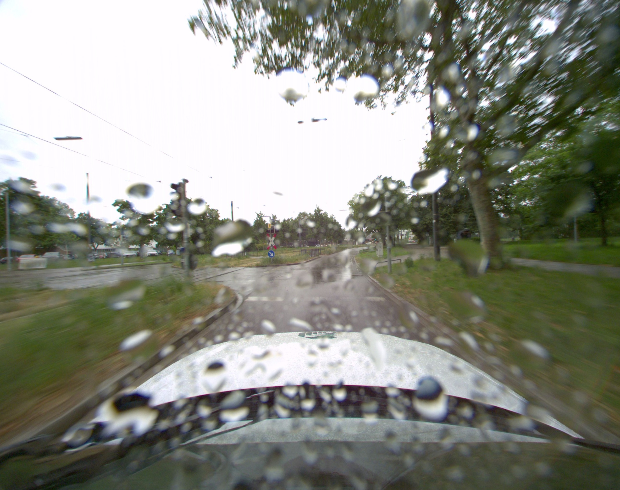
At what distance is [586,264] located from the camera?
8.21 m

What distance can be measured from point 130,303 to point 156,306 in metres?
0.57

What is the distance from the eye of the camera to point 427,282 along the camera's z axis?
7.35 metres

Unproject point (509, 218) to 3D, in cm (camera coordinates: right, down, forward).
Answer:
(2603, -335, 3092)

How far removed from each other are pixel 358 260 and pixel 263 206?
9039mm

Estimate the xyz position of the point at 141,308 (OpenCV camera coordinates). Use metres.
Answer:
(-3.44, 1.27, 4.62)

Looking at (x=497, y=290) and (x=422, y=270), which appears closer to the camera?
(x=497, y=290)

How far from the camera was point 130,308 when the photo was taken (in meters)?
4.66

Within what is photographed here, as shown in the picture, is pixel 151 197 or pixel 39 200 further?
pixel 151 197

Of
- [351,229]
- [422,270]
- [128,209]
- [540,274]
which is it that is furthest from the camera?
[351,229]

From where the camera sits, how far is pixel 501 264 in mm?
7826

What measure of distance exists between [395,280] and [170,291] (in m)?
7.29

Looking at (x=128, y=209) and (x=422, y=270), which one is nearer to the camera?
(x=422, y=270)

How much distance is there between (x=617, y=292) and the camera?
177 inches

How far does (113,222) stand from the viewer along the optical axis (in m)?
28.2

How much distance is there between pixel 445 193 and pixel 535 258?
22.6 metres

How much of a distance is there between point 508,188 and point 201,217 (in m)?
46.7

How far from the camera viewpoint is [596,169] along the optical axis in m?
13.1

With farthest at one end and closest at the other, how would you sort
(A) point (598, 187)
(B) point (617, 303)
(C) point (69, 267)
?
1. (C) point (69, 267)
2. (A) point (598, 187)
3. (B) point (617, 303)

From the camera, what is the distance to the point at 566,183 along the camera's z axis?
14014 millimetres

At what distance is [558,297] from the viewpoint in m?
4.52

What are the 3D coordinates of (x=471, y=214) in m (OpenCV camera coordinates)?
(20.52, -3.67, 30.25)

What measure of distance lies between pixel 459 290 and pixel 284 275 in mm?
13664
